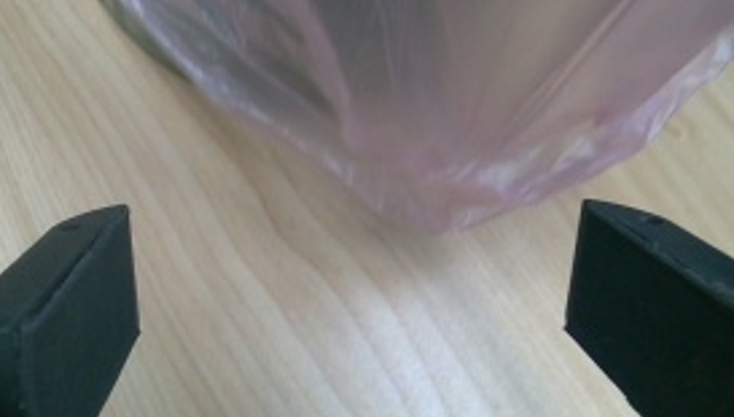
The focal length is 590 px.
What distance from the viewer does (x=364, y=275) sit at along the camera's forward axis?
202 mm

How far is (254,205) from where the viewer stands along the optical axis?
0.198m

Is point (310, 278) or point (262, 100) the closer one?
point (262, 100)

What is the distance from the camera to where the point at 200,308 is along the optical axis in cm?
17.9

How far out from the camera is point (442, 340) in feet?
0.666

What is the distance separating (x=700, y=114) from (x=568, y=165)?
16.6 cm

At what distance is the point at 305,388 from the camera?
18.1cm

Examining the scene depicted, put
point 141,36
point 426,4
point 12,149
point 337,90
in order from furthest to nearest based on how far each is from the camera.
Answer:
1. point 141,36
2. point 12,149
3. point 337,90
4. point 426,4

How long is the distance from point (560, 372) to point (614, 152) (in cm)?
8.7

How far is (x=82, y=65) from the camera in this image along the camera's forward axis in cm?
19.5

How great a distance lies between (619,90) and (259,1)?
0.287ft

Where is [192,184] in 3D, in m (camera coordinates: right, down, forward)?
(-0.059, -0.008, 0.193)

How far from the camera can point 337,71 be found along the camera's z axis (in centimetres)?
14.2

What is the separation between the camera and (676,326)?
7.8cm

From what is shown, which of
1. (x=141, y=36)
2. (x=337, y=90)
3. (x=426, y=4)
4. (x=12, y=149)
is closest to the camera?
(x=426, y=4)

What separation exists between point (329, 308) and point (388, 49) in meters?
0.093

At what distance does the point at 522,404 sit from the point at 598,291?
125mm

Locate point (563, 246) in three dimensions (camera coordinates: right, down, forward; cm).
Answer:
(7.5, 1.4, 23.5)

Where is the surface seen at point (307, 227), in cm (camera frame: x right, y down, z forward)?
(-2.1, 0.6, 20.1)

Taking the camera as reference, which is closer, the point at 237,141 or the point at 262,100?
the point at 262,100

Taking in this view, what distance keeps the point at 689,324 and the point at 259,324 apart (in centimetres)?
13.3

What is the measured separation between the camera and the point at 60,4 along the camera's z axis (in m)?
0.202

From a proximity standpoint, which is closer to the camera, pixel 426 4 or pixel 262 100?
pixel 426 4
